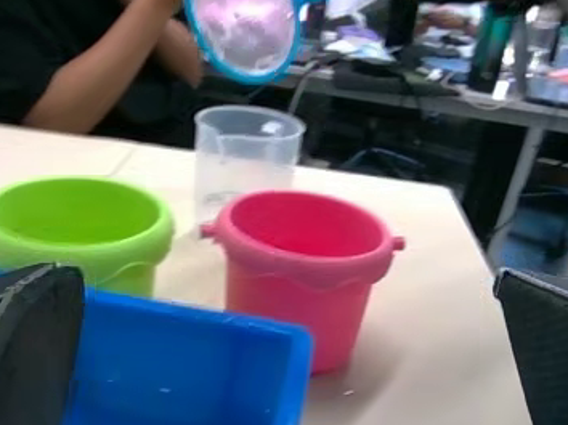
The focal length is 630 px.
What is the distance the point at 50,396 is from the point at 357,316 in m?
0.329

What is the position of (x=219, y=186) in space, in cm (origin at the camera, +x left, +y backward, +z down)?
(5.7, -53.9, -2.1)

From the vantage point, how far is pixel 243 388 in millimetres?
331

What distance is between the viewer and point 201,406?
13.36 inches

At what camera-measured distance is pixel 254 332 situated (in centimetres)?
32.3

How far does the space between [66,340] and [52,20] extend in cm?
98.1

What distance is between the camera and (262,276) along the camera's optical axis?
0.380 m

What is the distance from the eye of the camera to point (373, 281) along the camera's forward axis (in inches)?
15.30

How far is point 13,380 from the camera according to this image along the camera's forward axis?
0.068 meters

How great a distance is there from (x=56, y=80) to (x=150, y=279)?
2.076ft

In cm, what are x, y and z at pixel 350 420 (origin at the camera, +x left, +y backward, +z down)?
(-4.1, -39.2, 13.1)

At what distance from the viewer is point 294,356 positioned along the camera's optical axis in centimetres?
30.5

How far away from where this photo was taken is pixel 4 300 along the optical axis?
7.3cm

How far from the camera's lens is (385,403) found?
1.354 feet

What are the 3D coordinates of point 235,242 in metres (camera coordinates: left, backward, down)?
(0.031, -0.387, 0.019)
